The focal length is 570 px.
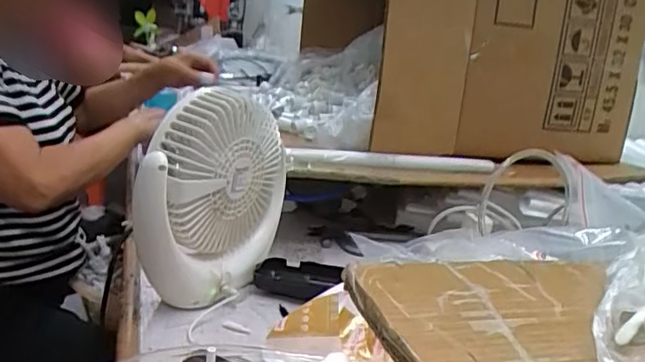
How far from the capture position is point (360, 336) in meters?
0.502

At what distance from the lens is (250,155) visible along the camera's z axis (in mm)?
589

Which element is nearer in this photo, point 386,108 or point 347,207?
point 386,108

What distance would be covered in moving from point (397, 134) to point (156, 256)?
16.86 inches

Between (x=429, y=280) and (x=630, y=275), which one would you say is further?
(x=429, y=280)

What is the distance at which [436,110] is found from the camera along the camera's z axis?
81.2 cm

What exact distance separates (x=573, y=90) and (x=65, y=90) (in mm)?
828

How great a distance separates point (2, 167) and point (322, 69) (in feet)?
2.253

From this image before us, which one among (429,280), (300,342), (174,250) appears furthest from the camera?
(174,250)

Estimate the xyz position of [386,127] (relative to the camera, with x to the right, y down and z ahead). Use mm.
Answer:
(91, -76, 812)

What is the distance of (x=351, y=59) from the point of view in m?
1.134

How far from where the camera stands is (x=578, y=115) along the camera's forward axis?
887mm

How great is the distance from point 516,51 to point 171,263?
1.901 feet

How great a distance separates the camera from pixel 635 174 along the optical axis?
87.2 cm

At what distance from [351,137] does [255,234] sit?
0.713ft

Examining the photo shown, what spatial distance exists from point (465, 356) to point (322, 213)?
65.2 centimetres

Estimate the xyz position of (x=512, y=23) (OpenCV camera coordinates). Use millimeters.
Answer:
(277, -230, 829)

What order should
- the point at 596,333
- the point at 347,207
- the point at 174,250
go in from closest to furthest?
the point at 596,333 → the point at 174,250 → the point at 347,207

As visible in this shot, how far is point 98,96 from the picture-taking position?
1.170 m

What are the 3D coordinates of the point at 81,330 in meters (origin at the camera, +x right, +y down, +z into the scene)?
(-0.377, 0.234, 0.892)

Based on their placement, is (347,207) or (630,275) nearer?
(630,275)

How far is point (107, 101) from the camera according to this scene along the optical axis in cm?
114.4

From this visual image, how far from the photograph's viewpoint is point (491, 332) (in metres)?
0.301
